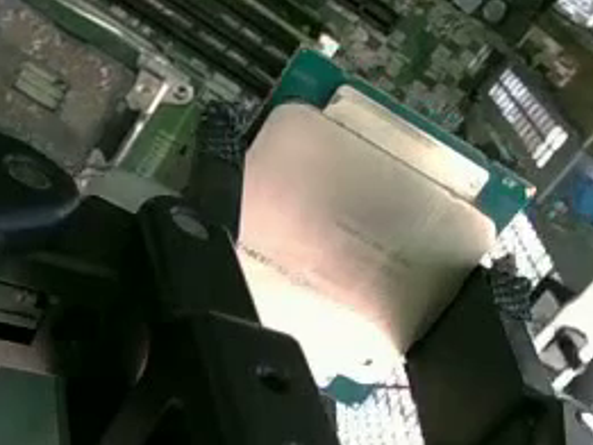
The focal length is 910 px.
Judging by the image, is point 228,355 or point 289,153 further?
point 289,153

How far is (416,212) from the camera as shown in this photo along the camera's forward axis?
143 millimetres

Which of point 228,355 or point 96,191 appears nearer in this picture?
point 228,355

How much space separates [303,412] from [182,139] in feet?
0.962

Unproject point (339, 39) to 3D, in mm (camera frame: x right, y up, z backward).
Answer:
(16, 69, -352)

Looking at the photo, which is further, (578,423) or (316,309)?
(316,309)

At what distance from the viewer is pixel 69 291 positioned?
10.1 centimetres

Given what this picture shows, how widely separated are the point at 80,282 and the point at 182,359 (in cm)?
2.1

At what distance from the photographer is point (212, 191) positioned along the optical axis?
12.7 cm

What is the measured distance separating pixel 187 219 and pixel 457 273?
0.055 m

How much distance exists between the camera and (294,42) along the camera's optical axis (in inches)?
13.78

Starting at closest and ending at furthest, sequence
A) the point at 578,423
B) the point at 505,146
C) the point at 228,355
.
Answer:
the point at 228,355
the point at 578,423
the point at 505,146

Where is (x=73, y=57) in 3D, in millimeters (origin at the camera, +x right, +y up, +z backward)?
(-86, 63, -352)

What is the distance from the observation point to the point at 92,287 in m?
0.102

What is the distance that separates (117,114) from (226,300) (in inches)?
10.88

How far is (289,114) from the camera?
0.449 feet

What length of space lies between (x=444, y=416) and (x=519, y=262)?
0.166 metres

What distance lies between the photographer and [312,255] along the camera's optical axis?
14.6cm

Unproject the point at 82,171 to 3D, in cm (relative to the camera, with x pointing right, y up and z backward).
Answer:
(-8.7, 2.0, -36.8)

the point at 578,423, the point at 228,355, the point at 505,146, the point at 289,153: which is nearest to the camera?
the point at 228,355

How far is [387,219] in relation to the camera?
144mm

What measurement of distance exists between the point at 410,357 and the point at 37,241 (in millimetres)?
76

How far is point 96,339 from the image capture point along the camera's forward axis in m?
0.105
